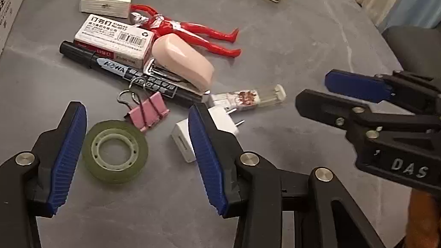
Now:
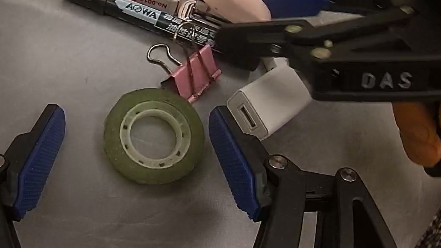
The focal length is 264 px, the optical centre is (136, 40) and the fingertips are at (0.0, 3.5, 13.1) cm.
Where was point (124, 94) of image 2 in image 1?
[97, 123]
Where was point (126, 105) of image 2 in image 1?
[97, 130]
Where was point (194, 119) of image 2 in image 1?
[142, 142]
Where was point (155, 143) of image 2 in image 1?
[115, 156]
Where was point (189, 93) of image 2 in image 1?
[142, 124]
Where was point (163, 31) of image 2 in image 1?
[129, 81]
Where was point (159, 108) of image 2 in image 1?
[119, 133]
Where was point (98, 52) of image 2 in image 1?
[84, 95]
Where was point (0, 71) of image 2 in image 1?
[18, 105]
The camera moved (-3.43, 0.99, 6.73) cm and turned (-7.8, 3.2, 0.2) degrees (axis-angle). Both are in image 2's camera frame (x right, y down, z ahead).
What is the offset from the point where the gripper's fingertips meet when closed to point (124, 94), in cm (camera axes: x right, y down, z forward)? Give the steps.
Match in image 1: (97, 123)
Lens distortion: small
With the camera's turn undone = (97, 123) rotated by (7.8, -3.2, -0.2) degrees = (84, 86)
Shift in x = 84 - 124 = -40 px
Pixels from centre = 84 - 136 = -52 px
Depth = (focal length · move right - pixels from centre · move ahead) / shift = (264 · (-3.43) - (-52) · 6.73) / (-40) = (-905.52 - (-349.96)) / (-40) = -555.56 / (-40) = 13.9 cm
Right of the camera = (x - centre x) · depth / focal length = (124 - 136) · 13.9 / 264 = -0.6 cm
Down from the camera = (y - centre y) · depth / focal length = (94 - 40) · 13.9 / 264 = 2.8 cm
Offset = (right, down, depth) - fingertips = (-0.6, 2.8, 13.9) - (0.0, 3.5, 13.1) = (-0.6, -0.7, 0.8) cm
If I closed now, would that point be between the fingertips? maybe
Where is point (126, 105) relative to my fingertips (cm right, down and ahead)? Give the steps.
Match in image 1: (97, 130)
Lens distortion: small
With the camera's turn undone = (97, 130) rotated by (7.8, -3.2, -0.2) degrees = (84, 92)
Shift in x = 84 - 126 = -42 px
Pixels from centre = 84 - 136 = -52 px
Depth = (focal length · move right - pixels from centre · move ahead) / shift = (264 · (-3.43) - (-52) · 6.73) / (-42) = (-905.52 - (-349.96)) / (-42) = -555.56 / (-42) = 13.2 cm
Right of the camera = (x - centre x) · depth / focal length = (126 - 136) · 13.2 / 264 = -0.5 cm
Down from the camera = (y - centre y) · depth / focal length = (105 - 40) · 13.2 / 264 = 3.2 cm
Offset = (right, down, depth) - fingertips = (-0.5, 3.2, 13.2) - (0.0, 3.5, 13.1) = (-0.5, -0.3, 0.1) cm
If I closed now, would that point be between the fingertips? yes
